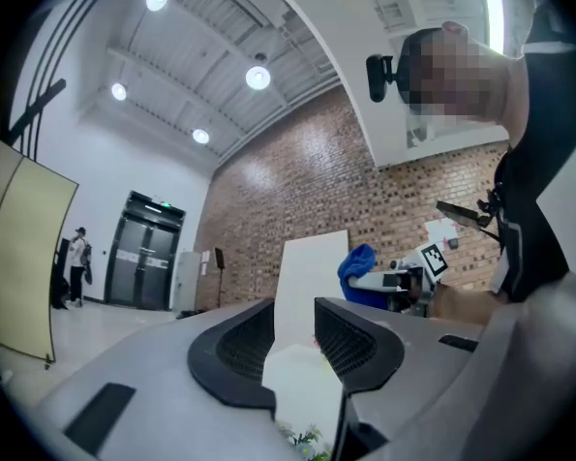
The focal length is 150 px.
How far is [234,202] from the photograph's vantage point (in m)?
3.53

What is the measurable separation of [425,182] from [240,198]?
3481 mm

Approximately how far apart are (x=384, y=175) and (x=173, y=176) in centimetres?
600.1

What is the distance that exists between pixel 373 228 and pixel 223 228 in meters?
3.28

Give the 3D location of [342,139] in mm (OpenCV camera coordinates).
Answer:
(881, -1488, 2076)

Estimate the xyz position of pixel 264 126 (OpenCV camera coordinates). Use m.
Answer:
(-0.761, -3.296, 4.027)

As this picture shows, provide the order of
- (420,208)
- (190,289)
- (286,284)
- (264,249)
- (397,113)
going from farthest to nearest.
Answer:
(190,289), (264,249), (286,284), (420,208), (397,113)

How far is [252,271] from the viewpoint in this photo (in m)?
2.44

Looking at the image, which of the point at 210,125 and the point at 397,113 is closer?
the point at 397,113

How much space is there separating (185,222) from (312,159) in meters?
4.60

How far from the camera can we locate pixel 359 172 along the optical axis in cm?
174.9

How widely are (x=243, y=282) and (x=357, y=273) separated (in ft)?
8.59

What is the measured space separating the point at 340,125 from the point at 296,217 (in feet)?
6.16

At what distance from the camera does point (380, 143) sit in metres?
1.27

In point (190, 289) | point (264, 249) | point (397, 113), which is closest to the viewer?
point (397, 113)

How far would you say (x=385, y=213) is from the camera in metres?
1.43

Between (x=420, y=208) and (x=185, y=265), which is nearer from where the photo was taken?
(x=420, y=208)

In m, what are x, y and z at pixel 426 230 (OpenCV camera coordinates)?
(1.377, 0.004, 1.123)

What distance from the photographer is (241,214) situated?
315.8cm

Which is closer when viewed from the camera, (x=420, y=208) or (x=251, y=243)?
(x=420, y=208)

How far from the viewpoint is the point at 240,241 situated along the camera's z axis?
288.2 cm

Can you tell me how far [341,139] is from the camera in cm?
209.0

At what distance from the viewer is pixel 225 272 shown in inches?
115.25
